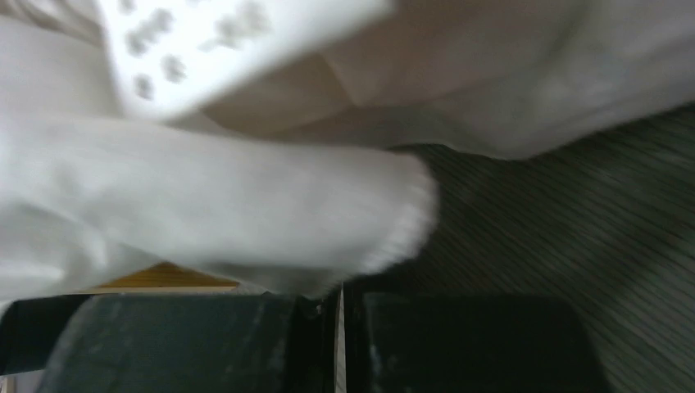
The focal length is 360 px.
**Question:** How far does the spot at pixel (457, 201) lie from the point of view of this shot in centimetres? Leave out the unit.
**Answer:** 12.9

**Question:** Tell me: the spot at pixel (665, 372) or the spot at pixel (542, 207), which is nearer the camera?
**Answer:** spot at pixel (665, 372)

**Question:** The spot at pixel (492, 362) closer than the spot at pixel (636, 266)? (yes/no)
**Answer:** yes

